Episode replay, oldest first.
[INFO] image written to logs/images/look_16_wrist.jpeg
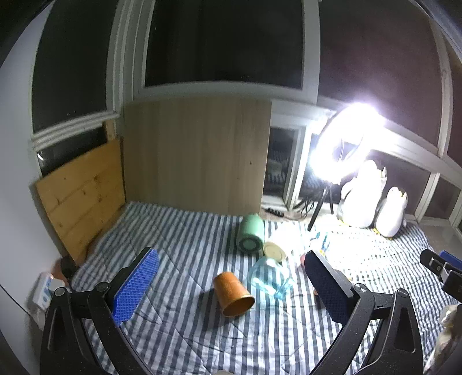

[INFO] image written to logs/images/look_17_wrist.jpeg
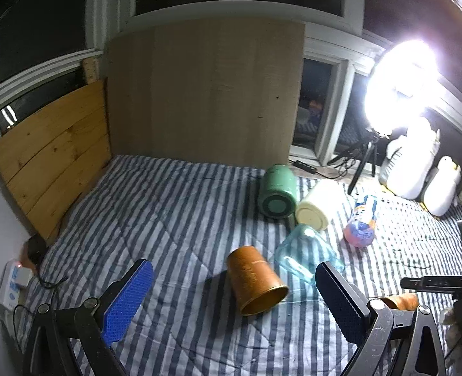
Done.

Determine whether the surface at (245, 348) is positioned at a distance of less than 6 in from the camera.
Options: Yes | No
No
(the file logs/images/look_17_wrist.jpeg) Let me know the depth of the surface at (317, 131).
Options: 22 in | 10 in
22 in
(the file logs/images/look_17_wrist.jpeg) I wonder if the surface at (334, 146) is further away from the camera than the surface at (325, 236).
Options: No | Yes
Yes
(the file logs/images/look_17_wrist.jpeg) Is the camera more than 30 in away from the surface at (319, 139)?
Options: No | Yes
No
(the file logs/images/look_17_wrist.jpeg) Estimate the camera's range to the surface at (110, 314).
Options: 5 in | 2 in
2 in
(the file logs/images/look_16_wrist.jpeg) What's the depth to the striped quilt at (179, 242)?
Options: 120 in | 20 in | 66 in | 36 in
20 in
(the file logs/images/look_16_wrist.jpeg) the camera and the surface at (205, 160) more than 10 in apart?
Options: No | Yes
Yes
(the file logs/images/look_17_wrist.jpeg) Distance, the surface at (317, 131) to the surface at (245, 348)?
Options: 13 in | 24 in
24 in
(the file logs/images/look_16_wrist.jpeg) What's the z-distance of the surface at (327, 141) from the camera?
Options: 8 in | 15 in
15 in
